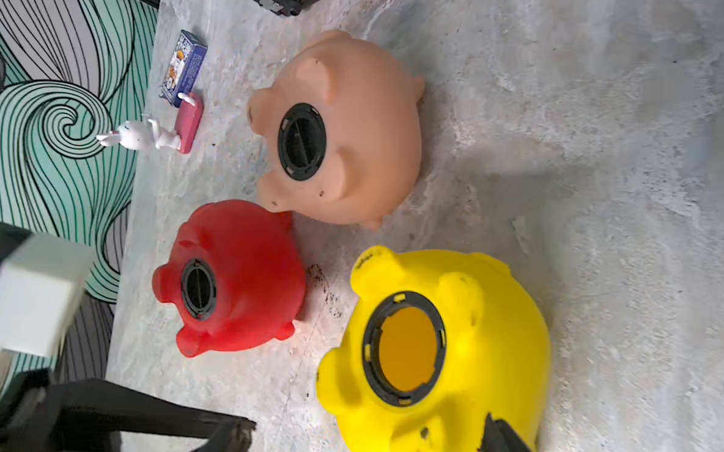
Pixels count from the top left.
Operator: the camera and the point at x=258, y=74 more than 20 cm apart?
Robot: yes
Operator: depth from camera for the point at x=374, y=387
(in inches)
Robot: about 7.7 in
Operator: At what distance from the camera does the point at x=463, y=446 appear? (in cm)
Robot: about 16.8 cm
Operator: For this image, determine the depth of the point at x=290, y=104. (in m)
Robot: about 0.253 m
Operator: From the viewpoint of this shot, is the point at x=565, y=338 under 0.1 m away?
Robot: no
